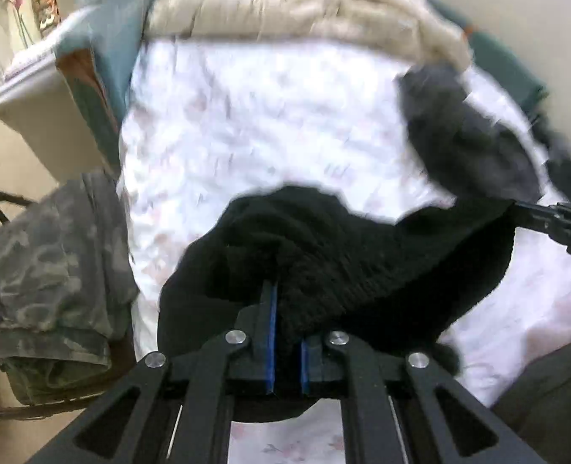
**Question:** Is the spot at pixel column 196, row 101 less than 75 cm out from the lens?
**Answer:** yes

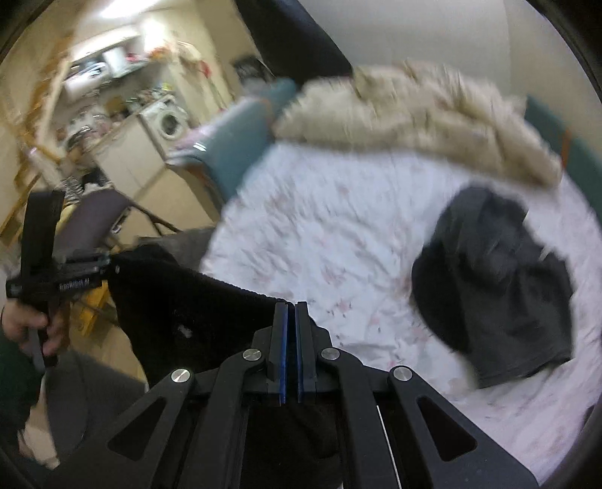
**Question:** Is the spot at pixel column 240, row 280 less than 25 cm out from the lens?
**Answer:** no

